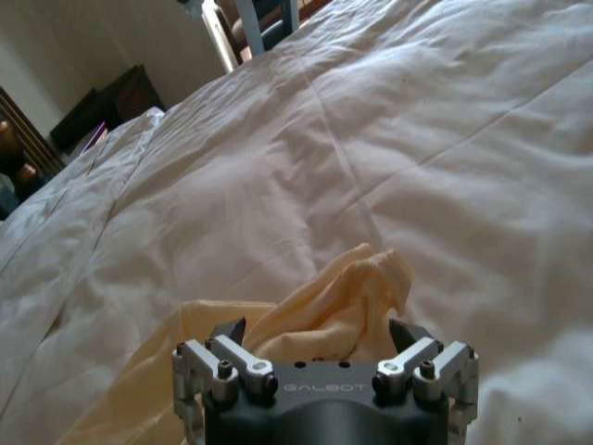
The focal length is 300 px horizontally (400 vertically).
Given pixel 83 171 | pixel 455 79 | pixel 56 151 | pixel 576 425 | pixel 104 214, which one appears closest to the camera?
pixel 576 425

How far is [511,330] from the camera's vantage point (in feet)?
0.805

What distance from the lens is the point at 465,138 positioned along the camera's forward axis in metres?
0.387

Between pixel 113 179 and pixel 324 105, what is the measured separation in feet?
2.208

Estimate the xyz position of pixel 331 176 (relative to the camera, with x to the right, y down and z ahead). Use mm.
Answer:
(48, -60, 465)

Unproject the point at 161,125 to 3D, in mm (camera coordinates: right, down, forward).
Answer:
(-517, -288, 1120)

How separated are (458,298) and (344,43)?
2.174 ft

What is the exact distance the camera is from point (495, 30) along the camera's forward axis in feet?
1.629

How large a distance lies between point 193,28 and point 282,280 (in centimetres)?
284.1

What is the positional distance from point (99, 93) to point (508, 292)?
320.8 centimetres

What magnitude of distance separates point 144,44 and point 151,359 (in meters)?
2.930

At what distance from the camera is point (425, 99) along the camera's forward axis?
47.4cm

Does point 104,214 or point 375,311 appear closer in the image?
point 375,311

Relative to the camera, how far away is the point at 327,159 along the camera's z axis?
1.621ft

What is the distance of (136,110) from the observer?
2390mm

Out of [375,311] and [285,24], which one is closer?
[375,311]

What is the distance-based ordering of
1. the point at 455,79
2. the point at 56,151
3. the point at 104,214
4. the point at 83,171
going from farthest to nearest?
the point at 56,151 > the point at 83,171 > the point at 104,214 > the point at 455,79

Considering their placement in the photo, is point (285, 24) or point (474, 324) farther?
point (285, 24)

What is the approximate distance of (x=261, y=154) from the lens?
620 millimetres

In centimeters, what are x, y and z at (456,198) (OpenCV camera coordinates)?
(17.5, -2.5, 33.6)

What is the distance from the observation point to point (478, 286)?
0.903 feet

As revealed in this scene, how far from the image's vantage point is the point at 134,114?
92.32 inches

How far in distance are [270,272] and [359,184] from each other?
0.154 metres
